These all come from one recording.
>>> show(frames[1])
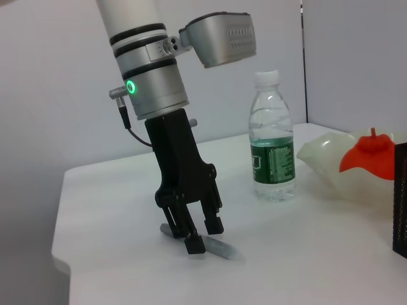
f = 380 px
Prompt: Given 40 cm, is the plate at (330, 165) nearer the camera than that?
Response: Nope

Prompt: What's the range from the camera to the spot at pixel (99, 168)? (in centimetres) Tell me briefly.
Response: Somewhere near 81.8 cm.

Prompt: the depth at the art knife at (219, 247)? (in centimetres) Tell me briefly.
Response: About 41.5 cm.

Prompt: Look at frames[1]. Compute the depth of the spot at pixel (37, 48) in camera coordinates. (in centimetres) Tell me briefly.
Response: That's 77.8 cm.

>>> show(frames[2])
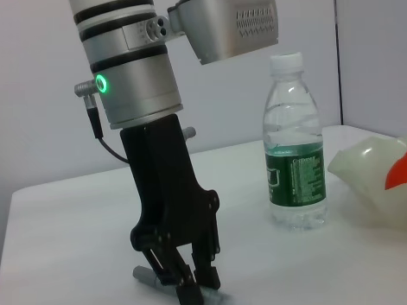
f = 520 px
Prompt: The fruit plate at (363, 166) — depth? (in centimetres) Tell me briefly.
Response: 60.0 cm.

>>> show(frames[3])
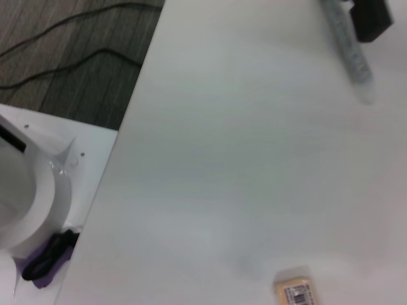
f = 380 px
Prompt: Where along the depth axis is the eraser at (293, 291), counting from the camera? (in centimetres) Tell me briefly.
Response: 23.7 cm or so.

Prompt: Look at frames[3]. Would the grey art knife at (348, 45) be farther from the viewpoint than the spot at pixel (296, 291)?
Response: Yep

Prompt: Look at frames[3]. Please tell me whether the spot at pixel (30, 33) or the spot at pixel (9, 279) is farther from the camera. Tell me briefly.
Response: Farther: the spot at pixel (30, 33)

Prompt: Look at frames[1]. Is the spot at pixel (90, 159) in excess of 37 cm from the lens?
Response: Yep

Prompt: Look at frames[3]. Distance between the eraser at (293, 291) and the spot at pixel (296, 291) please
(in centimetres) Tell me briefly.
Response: About 0.2 cm, straight-line.

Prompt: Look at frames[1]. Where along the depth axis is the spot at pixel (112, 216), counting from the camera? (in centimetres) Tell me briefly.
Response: It's roughly 56.0 cm from the lens.

